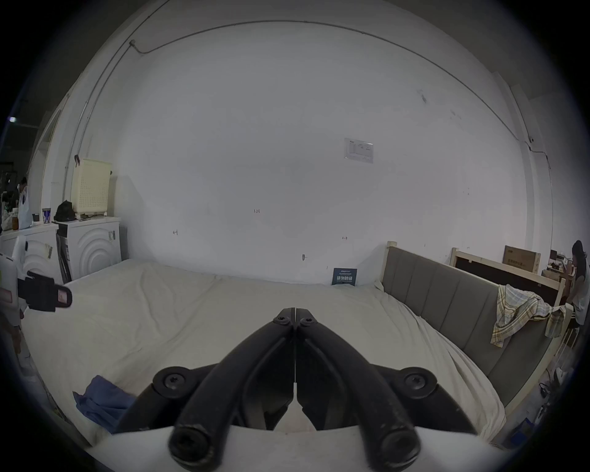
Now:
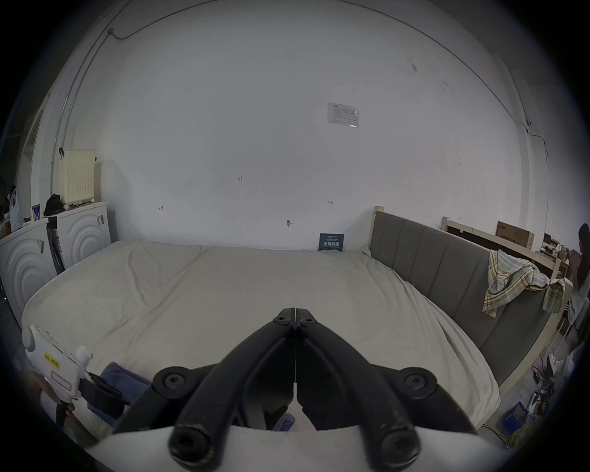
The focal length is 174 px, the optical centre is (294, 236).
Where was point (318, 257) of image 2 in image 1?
[332, 292]
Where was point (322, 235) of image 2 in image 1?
[335, 270]
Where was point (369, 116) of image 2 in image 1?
[383, 151]
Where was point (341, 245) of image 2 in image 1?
[354, 279]
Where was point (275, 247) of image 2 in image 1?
[289, 280]
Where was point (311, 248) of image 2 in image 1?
[325, 282]
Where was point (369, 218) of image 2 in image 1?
[382, 253]
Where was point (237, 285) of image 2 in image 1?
[255, 320]
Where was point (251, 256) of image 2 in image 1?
[266, 289]
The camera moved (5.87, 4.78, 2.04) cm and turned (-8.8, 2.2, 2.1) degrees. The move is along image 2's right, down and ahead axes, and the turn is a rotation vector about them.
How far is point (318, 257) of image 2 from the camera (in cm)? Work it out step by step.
Match in image 1: (332, 292)
Lens distortion: small
With the camera's turn undone = (332, 292) rotated by (8.8, -2.2, -2.1) degrees = (325, 262)
Disparity in x = 325 − 318 = 7 px, too small to triangulate
Depth ≈ 103.9 cm
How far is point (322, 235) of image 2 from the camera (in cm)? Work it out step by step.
Match in image 1: (335, 270)
Lens distortion: small
With the camera's turn undone = (335, 270) rotated by (8.8, -2.2, -2.1) degrees = (328, 241)
Disparity in x = 328 − 322 = 6 px, too small to triangulate
Depth ≈ 120.9 cm
